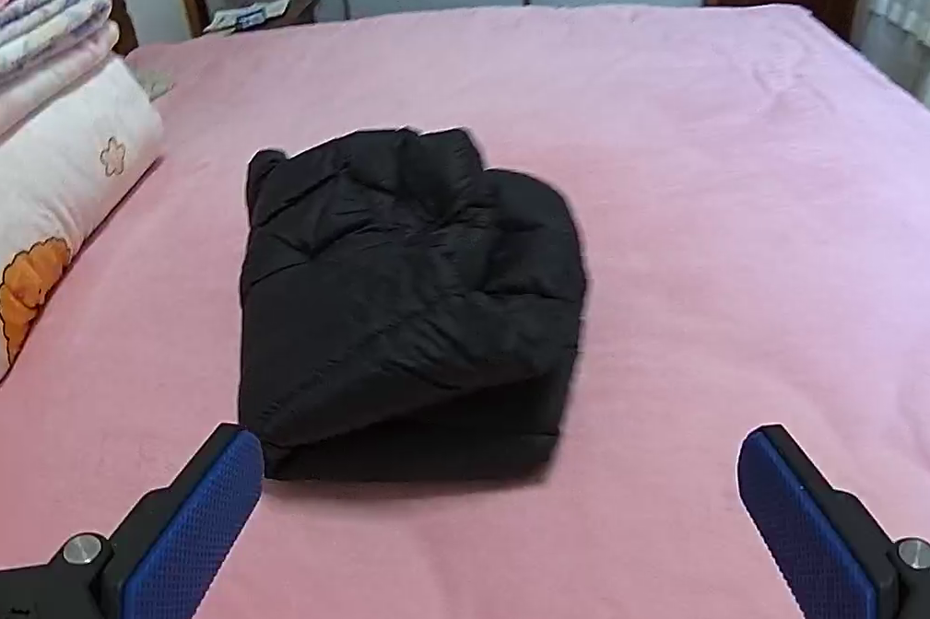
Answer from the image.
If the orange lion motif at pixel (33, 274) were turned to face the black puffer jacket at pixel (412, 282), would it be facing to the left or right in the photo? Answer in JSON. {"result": "right"}
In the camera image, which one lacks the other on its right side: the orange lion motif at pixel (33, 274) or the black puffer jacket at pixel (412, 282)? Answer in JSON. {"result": "the black puffer jacket"}
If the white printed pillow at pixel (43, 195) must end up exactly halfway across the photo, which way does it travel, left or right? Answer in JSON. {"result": "right"}
